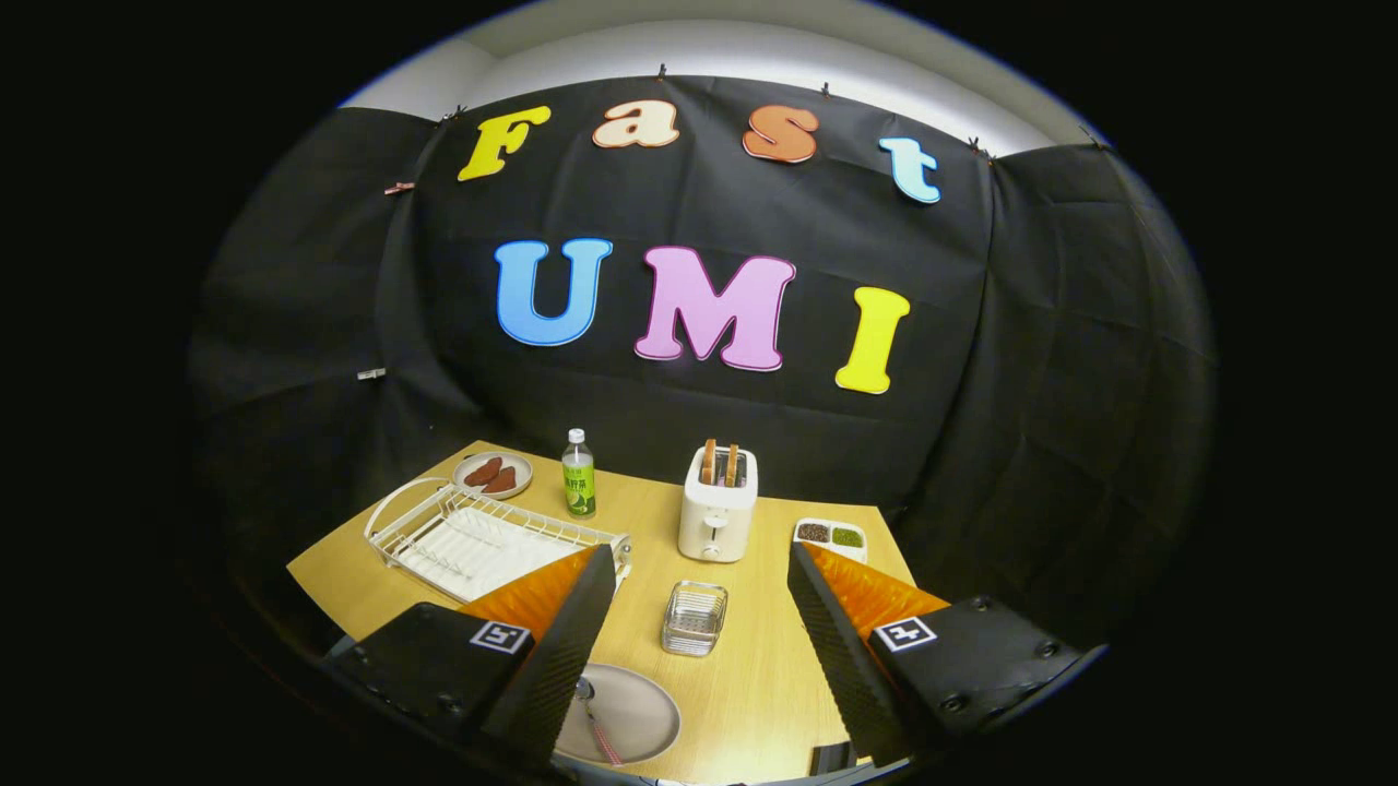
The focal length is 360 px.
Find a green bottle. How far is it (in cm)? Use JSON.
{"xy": [579, 473], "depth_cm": 60.1}
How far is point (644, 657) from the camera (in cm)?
35.0
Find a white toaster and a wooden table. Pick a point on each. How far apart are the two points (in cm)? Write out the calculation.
White toaster: at (719, 505), depth: about 52.1 cm
Wooden table: at (755, 665), depth: about 34.6 cm
Gap in the image plane: about 22.2 cm
Depth gap = 52.1 - 34.6 = 17.5 cm
Straight-line distance = sqrt(gap in the image plane^2 + depth gap^2) = sqrt(22.2^2 + 17.5^2) = 28.3 cm
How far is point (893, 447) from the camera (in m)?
0.88
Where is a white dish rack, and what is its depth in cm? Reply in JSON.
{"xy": [481, 538], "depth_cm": 50.9}
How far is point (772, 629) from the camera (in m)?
0.41
